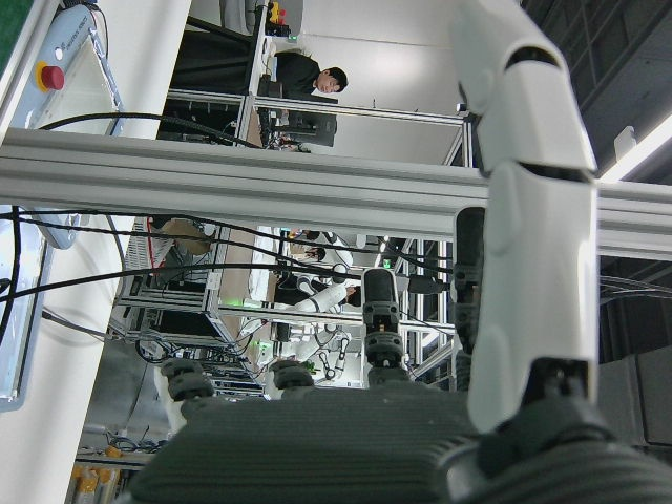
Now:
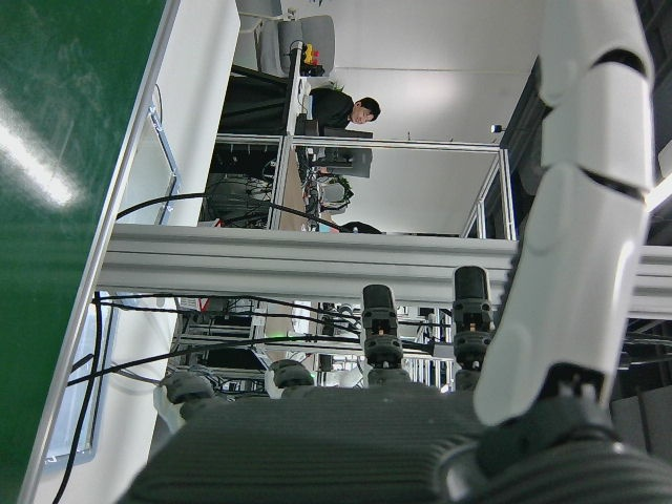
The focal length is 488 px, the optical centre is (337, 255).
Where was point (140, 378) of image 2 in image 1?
[77, 328]
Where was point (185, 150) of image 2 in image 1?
[134, 90]
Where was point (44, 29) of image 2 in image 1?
out of view
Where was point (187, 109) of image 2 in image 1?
[137, 46]
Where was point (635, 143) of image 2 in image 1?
moved
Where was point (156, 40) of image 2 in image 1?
out of view
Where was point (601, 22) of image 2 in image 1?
moved
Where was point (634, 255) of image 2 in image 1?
moved
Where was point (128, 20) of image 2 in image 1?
out of view
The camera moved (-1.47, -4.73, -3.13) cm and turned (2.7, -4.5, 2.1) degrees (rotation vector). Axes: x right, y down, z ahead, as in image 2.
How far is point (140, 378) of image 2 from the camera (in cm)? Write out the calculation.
In image 1: (77, 328)
Lens distortion: small
Without the rotation = (77, 328) rotated by (-2.7, 4.5, -2.1) degrees = (126, 357)
Shift in y = 357 - 378 = -21 px
Pixels from centre = 357 - 255 = 102 px
Depth = (focal length * move down - pixels from centre * move ahead) / shift = (488 * (-4.73) - 102 * (-3.13)) / (-21) = (-2308.24 - (-319.26)) / (-21) = -1988.98 / (-21) = 94.7 cm
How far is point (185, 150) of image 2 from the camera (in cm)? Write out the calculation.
In image 1: (134, 90)
Lens distortion: small
Without the rotation = (134, 90) rotated by (-2.7, 4.5, -2.1) degrees = (175, 126)
Shift in y = 126 - 150 = -24 px
Pixels from centre = 126 - 255 = -129 px
Depth = (focal length * move down - pixels from centre * move ahead) / shift = (488 * (-4.73) - (-129) * (-3.13)) / (-24) = (-2308.24 - 403.77) / (-24) = -2712.01 / (-24) = 113.0 cm
